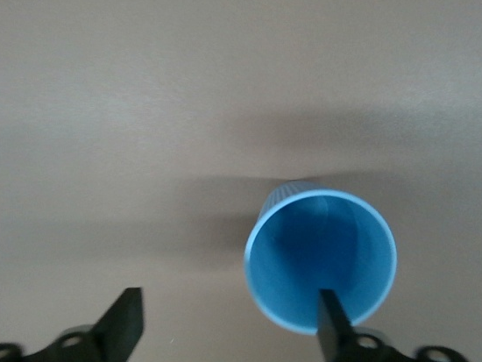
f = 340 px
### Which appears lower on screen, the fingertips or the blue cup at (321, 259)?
The fingertips

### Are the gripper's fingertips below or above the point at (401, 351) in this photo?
Above

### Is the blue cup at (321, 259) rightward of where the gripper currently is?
Yes

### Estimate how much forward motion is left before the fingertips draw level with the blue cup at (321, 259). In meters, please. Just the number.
0.084

